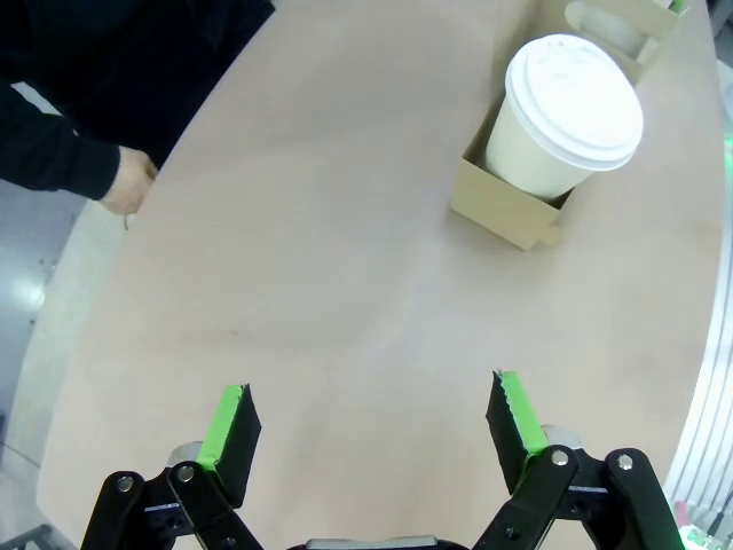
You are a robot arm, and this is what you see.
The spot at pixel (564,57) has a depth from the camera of 20 cm.
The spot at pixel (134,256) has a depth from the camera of 40 cm.
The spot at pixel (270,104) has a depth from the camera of 44 cm.
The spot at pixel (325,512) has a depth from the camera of 32 cm.
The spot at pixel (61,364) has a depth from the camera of 135 cm.
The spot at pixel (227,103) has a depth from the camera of 44 cm.
